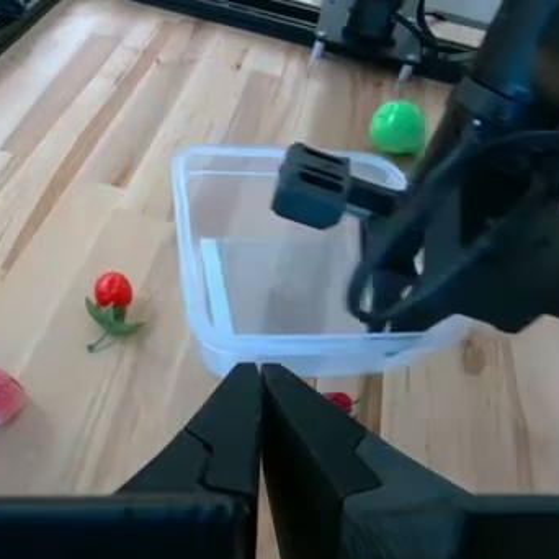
**distance gripper fingertips→the tub near (249, 280) (inches)?**
10.1in

